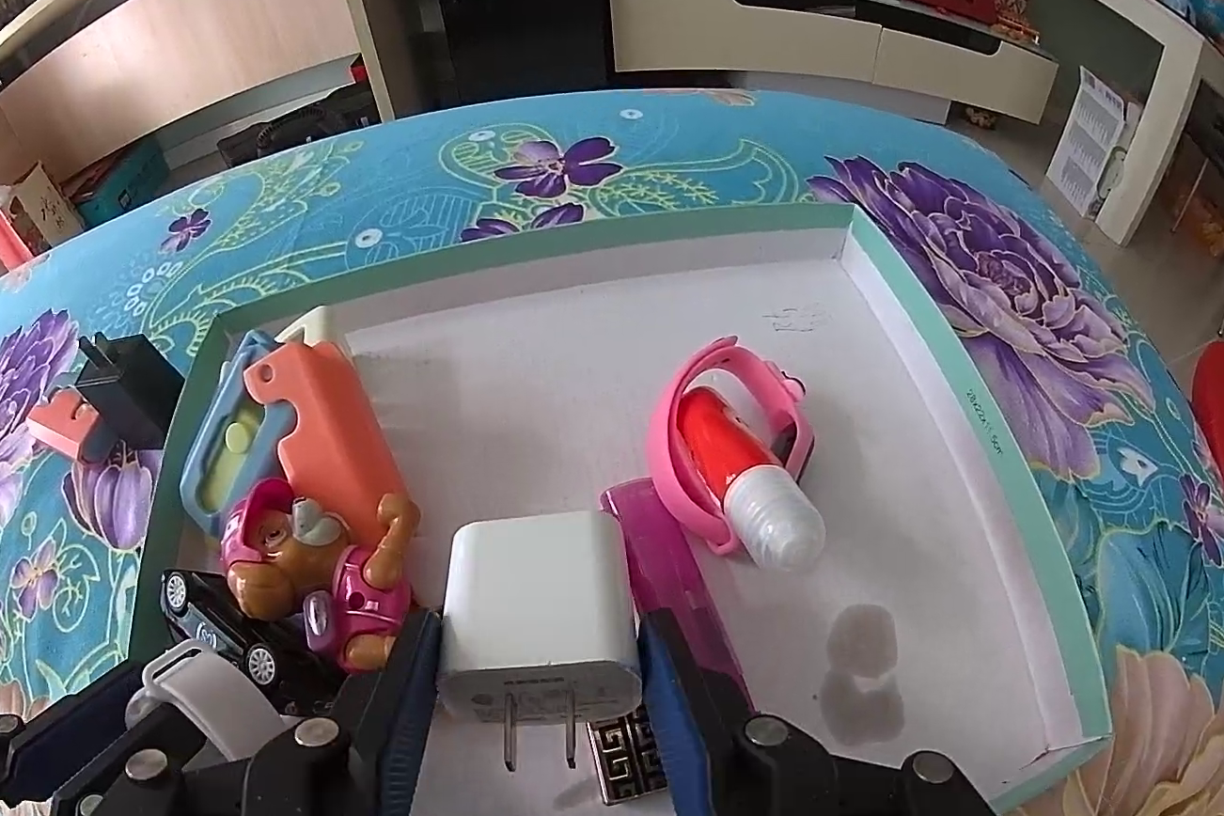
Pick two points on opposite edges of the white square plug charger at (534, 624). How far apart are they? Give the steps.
Real size ≈ 4.7 cm
Edge pixels: (526, 517), (543, 724)
Apparent size = √((543 − 526)² + (724 − 517)²) = 208 px
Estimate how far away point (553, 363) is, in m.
0.213
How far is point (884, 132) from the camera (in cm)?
28.0
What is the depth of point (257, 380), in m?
0.163
